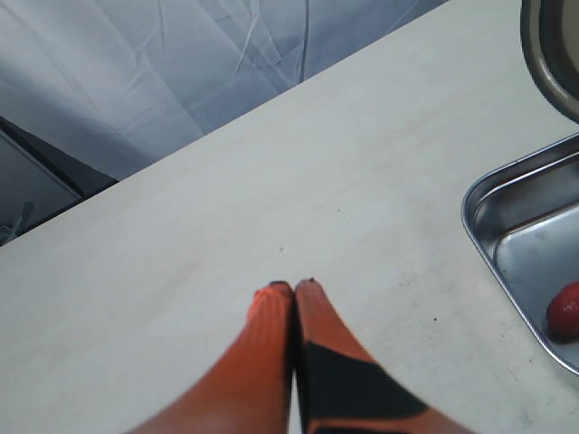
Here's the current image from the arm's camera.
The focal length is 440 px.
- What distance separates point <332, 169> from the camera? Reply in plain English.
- Maybe 18.2 in.
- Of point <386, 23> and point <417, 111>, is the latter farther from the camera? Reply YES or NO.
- NO
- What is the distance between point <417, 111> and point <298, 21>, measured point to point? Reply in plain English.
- It comes to 10.0 in.
